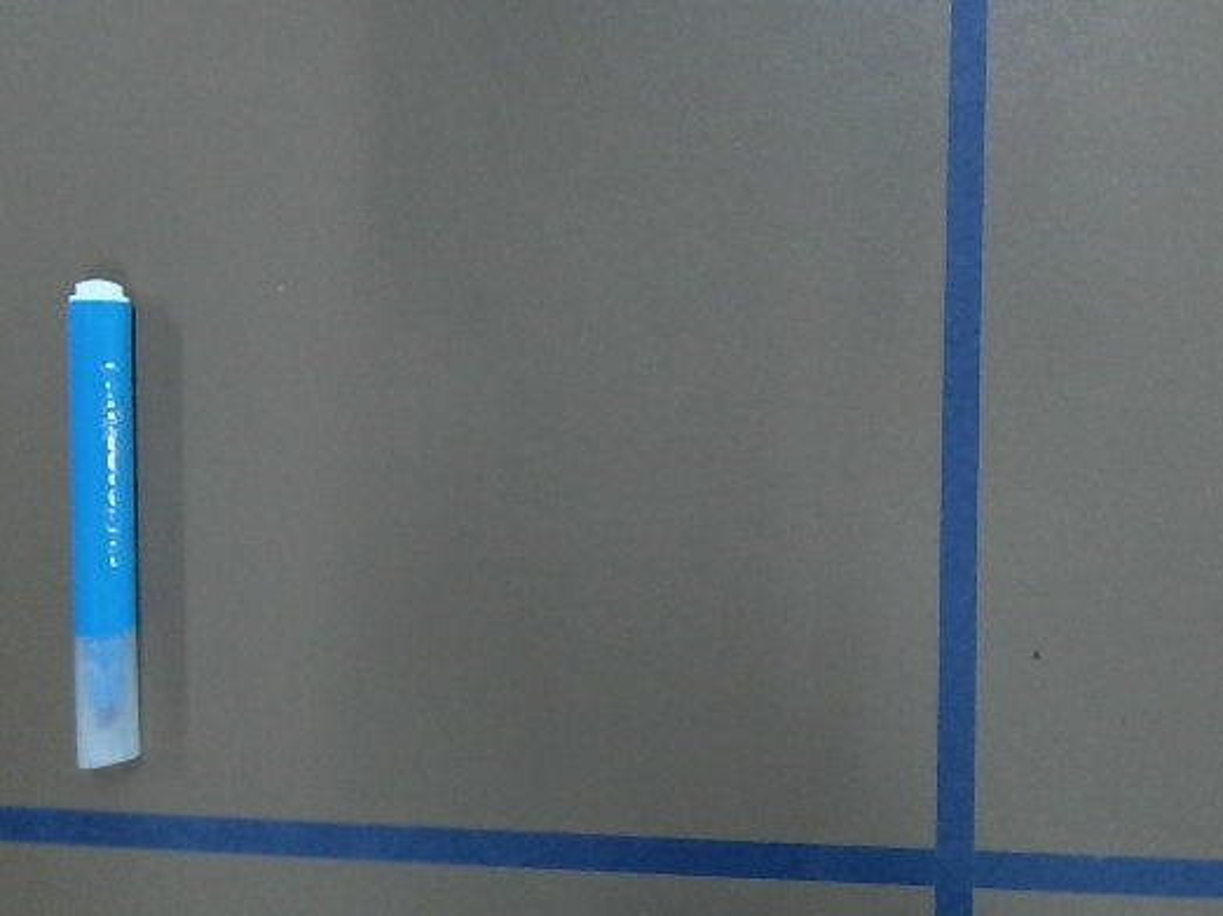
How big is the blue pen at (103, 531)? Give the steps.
True span ≈ 13.5 cm
Endpoints: (100, 279), (107, 767)
Span in the image = sqrt((107 - 100)^2 + (767 - 279)^2) = 488 px
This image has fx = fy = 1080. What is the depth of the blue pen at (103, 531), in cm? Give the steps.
Distance = focal length * true span / span in the image = 1080 * 13.5 / 488 = 29.9 cm
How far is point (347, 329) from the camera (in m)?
0.308
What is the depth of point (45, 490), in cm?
31.1
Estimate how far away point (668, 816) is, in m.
0.295
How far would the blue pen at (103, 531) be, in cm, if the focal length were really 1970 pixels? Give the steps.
Distance = focal length * true span / span in the image = 1970 * 13.5 / 488 = 54.5 cm
